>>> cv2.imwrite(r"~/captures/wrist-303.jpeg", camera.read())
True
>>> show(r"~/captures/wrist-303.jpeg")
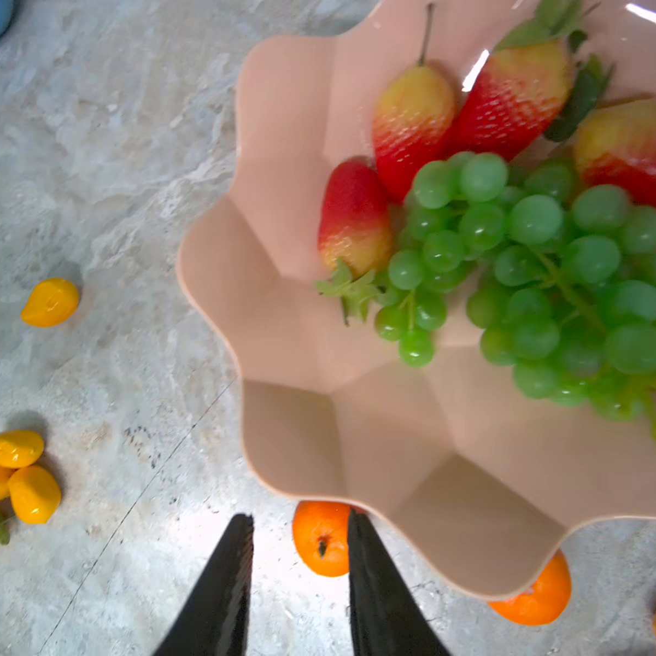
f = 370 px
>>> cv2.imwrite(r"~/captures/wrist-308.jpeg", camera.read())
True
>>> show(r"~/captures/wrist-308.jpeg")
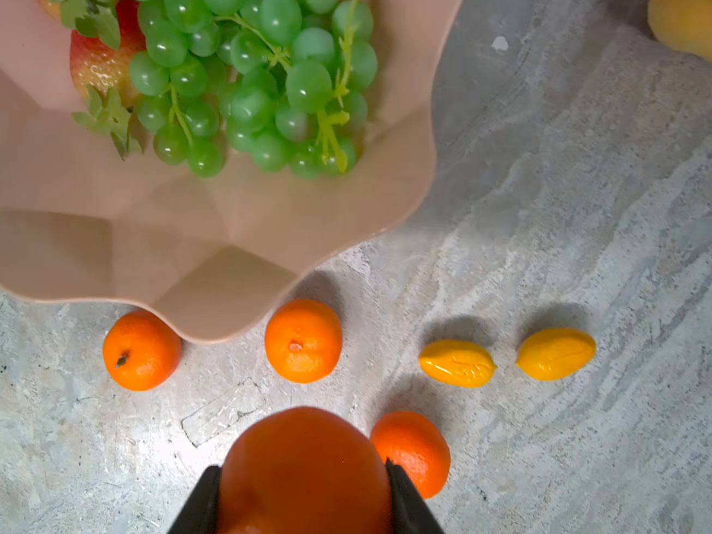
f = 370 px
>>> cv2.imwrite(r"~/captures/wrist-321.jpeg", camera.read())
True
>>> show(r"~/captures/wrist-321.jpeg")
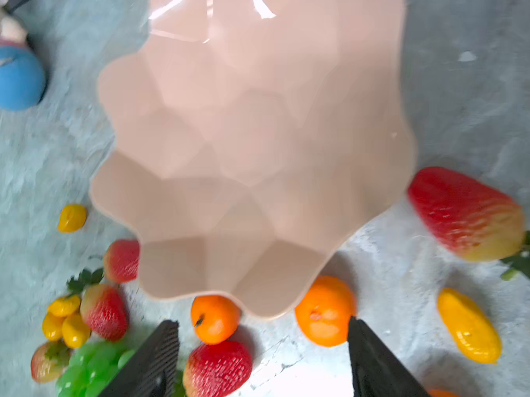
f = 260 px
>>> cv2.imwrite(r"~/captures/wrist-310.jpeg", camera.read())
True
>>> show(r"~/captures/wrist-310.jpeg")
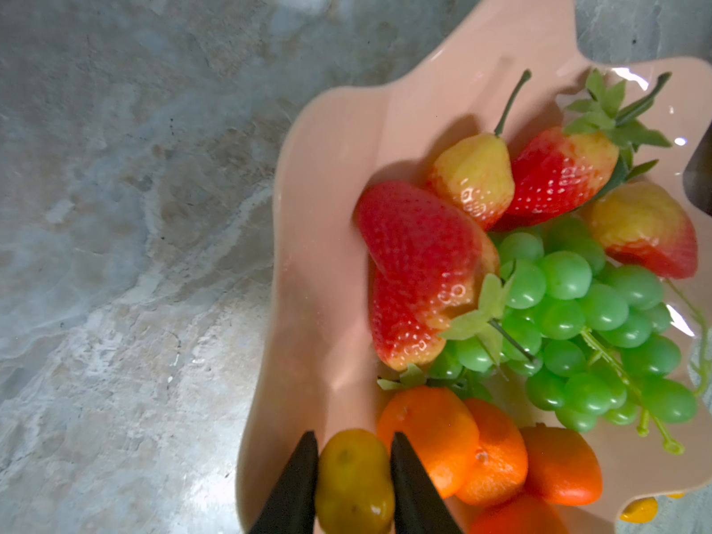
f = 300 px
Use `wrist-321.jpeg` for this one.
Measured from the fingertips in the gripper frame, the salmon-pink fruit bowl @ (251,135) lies 4 mm left, 17 mm up and 167 mm forward.
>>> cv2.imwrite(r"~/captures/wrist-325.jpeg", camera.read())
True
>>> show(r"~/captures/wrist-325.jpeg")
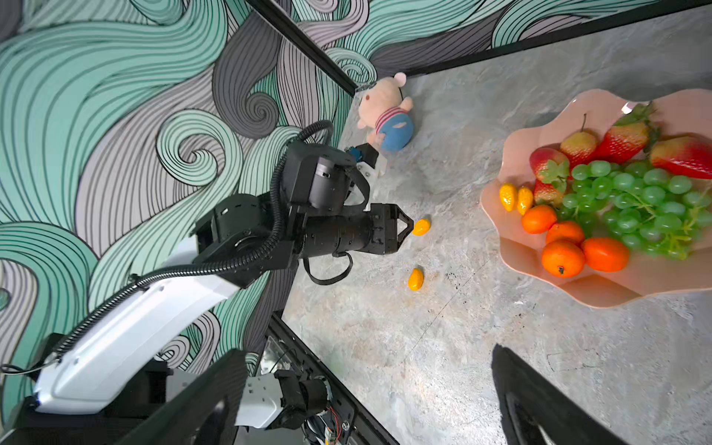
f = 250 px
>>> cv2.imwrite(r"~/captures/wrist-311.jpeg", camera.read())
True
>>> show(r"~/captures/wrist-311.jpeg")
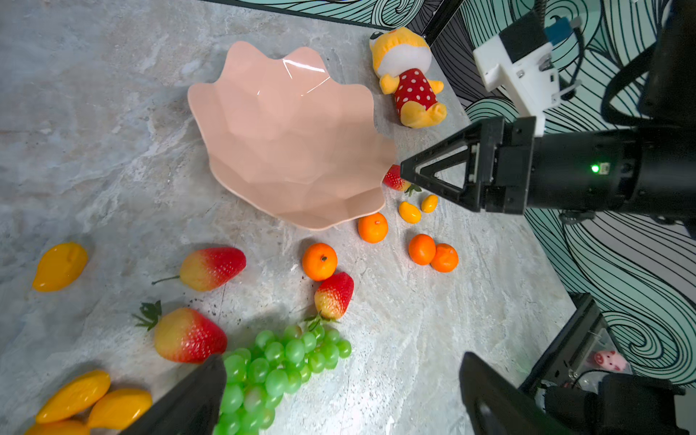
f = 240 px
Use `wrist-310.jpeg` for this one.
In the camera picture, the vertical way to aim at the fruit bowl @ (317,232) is up.
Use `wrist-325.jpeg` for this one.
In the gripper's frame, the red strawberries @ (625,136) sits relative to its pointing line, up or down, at 37 mm up.
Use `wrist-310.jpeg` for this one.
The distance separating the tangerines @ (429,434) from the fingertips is 37 mm.
